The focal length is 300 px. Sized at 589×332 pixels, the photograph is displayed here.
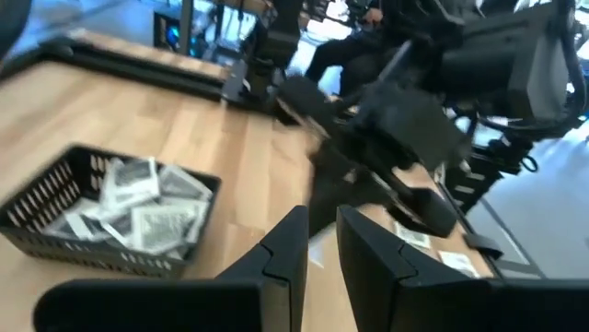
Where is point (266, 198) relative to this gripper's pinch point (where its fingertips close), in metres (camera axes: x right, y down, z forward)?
(-0.051, 0.022, 0.300)

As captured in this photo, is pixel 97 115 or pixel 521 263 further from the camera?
pixel 521 263

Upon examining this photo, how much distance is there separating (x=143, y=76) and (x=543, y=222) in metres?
2.906

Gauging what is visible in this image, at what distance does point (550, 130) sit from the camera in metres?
0.623

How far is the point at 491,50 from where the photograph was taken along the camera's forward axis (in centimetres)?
18.7

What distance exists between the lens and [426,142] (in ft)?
0.640

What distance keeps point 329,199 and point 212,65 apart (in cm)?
59.7

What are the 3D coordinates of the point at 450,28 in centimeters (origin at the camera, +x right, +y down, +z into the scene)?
(11.0, -10.1, 21.2)

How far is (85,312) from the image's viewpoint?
0.036m

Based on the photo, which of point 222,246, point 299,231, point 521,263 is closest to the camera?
point 299,231

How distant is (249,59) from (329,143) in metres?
0.370

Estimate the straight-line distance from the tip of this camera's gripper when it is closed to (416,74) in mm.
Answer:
163

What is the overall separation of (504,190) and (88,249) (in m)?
3.070

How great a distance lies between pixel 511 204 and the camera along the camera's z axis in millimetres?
2417

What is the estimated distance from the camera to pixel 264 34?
0.501m

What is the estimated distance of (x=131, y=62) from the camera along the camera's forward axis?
58.5 centimetres

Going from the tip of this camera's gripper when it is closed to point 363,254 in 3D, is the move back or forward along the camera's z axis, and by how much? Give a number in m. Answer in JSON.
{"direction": "back", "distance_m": 0.033}

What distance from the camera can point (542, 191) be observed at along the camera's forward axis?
2.740 meters

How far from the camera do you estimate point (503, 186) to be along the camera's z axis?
2.634 meters

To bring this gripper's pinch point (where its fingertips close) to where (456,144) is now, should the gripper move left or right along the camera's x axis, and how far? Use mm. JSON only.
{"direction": "right", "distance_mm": 96}

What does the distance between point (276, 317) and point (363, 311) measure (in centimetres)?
4.4

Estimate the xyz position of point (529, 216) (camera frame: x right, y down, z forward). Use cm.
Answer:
(185.6, 37.6, 234.5)

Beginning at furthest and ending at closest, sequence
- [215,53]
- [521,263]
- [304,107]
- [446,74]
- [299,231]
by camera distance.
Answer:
[215,53] > [521,263] > [304,107] > [446,74] > [299,231]

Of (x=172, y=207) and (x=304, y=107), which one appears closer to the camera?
(x=304, y=107)

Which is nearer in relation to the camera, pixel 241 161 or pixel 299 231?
pixel 299 231

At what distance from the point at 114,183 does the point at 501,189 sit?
3018 millimetres

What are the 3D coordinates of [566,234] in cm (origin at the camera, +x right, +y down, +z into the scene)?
(206.5, 50.2, 225.4)
